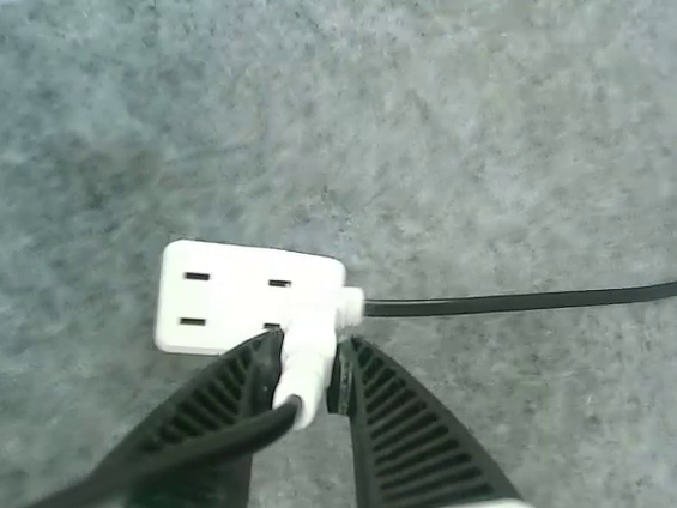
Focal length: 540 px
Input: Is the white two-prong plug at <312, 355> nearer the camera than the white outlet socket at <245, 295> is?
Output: yes
